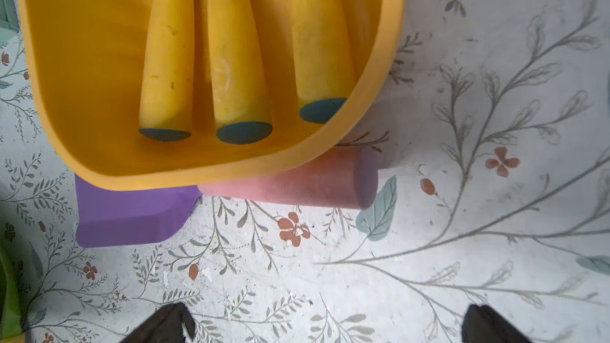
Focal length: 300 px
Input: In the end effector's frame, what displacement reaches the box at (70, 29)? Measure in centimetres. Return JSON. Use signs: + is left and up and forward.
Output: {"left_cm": 12.8, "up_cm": 7.3, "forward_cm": 9.1}
